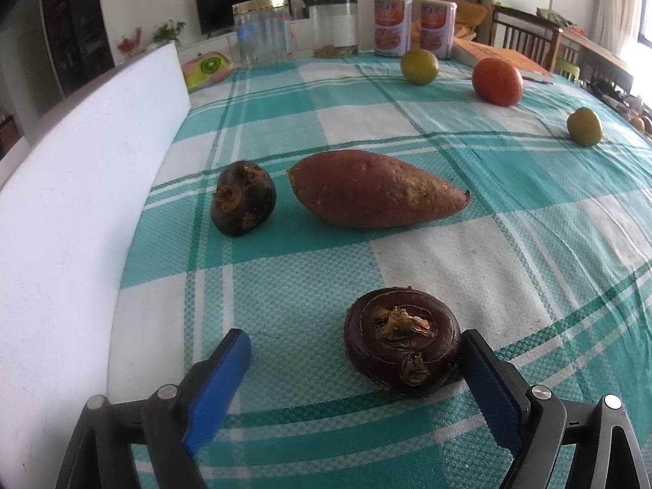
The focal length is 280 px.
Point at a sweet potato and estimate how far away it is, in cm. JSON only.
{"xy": [352, 188], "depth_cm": 13.0}
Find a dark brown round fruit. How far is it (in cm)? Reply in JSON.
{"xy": [244, 197], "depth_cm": 14.0}
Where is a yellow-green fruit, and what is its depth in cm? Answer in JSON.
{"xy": [419, 66], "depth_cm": 28.2}
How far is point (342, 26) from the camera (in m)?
0.355
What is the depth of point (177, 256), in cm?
14.4
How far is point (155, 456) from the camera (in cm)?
4.2
